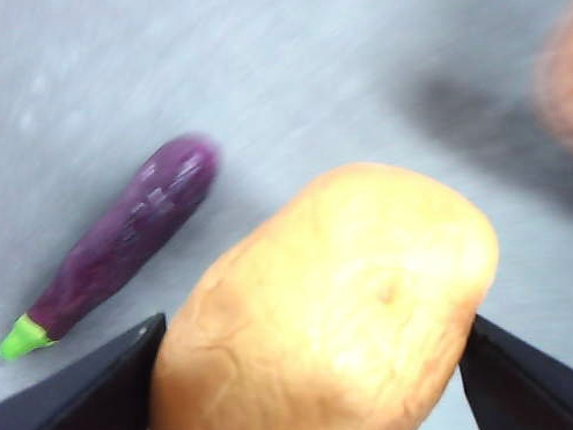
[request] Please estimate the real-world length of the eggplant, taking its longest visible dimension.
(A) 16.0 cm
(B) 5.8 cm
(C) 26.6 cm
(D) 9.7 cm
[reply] (A)
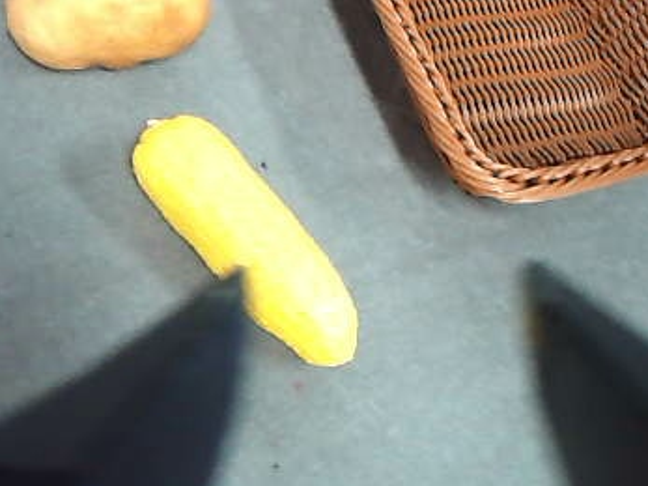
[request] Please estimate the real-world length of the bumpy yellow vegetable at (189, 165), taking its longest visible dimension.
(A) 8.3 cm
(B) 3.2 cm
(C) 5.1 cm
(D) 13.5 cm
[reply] (D)
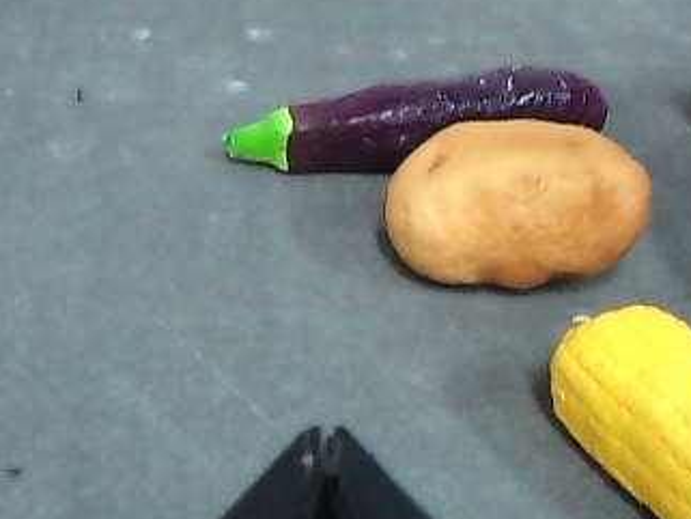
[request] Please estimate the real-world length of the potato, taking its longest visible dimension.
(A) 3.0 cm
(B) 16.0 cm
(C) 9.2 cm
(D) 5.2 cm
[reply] (C)
